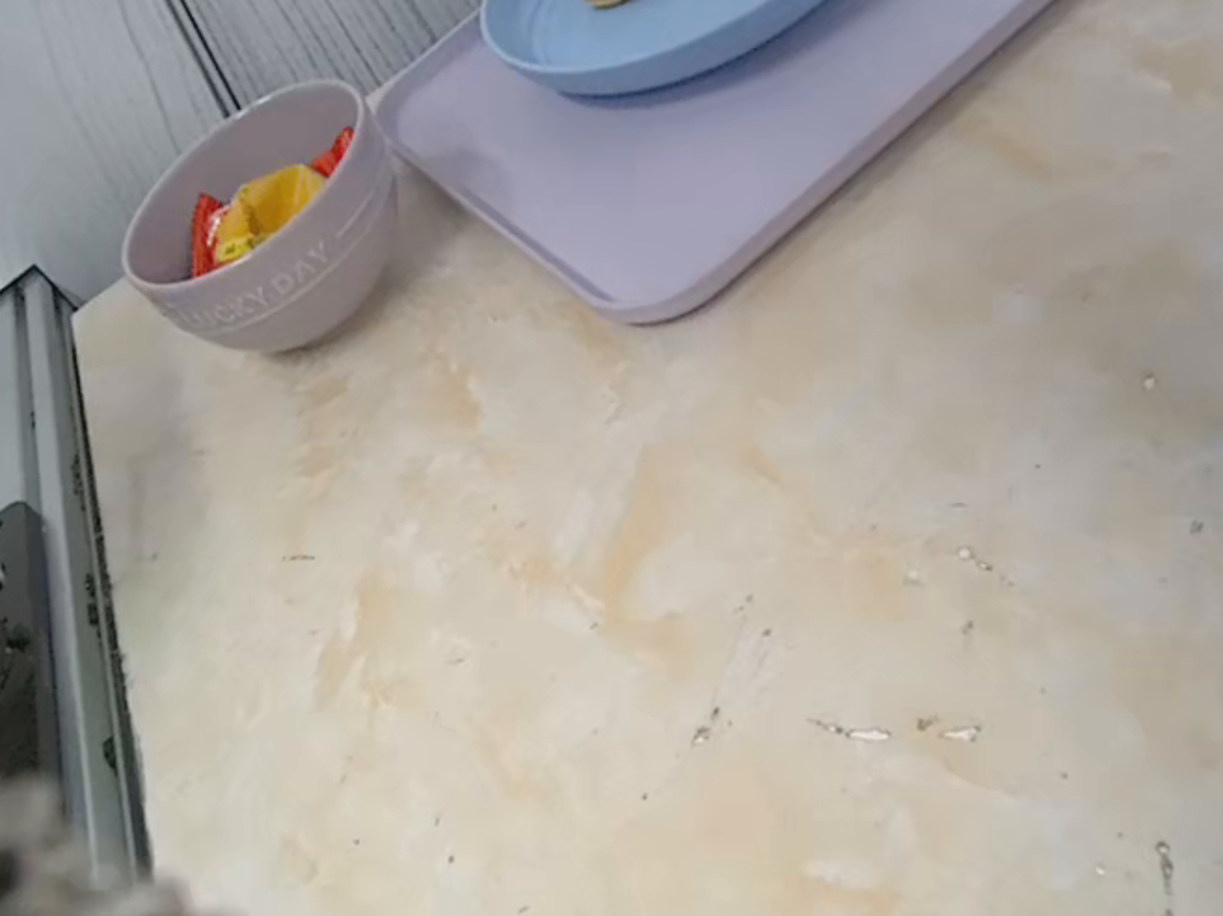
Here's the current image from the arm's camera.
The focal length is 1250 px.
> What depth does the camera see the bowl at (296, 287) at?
about 471 mm
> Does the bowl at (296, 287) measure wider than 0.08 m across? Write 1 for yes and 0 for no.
1
